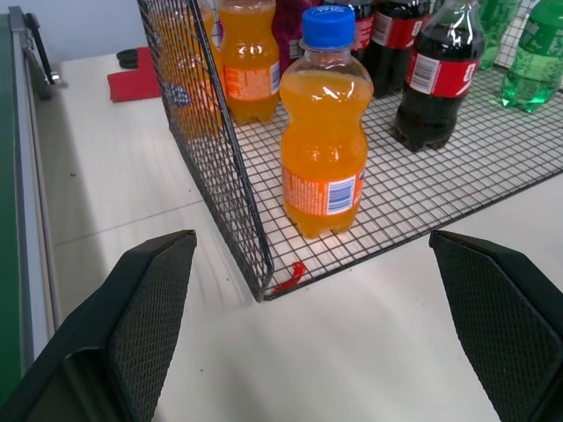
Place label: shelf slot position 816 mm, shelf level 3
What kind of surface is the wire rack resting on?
A smooth white surface
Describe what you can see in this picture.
Two dark gripper fingers are open over a white surface, facing a black wire mesh rack of soda bottles. The bottles hold orange, dark brown and other drinks, with some green bottles at the right, and the nearest one is orange with a blue cap. A red object lies on the white surface behind the rack on the left.
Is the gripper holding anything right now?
No, the gripper is open and isn't holding anything.
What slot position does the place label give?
The label gives a slot position of 816 mm.
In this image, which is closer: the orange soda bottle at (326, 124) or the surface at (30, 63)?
the orange soda bottle at (326, 124)
